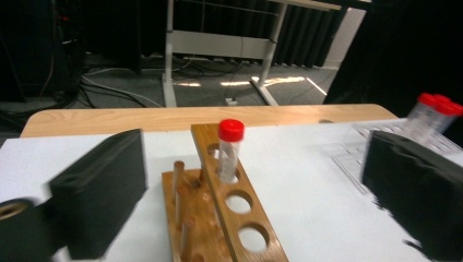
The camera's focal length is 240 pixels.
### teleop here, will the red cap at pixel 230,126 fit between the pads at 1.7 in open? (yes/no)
Yes

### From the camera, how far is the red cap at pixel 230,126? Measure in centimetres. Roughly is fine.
Approx. 19 cm

